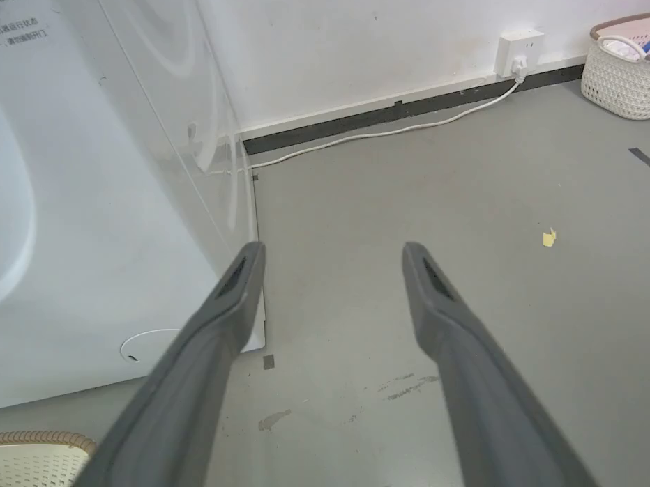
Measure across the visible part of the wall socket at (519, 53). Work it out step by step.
Physical span ~ 9.9 cm
Endpoints: (498, 49), (538, 57)
Span in the image = sqrt((538 - 498)**2 + (57 - 49)**2) = 41 px
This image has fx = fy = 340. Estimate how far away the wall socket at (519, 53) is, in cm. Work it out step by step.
Depth = focal length * physical span / span in the image = 340 * 9.9 / 41 = 82.1 cm
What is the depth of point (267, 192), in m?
0.774
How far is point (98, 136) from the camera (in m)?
0.223
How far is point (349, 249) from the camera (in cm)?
63.1
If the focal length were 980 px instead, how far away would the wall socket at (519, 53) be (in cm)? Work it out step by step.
Depth = focal length * physical span / span in the image = 980 * 9.9 / 41 = 236.6 cm
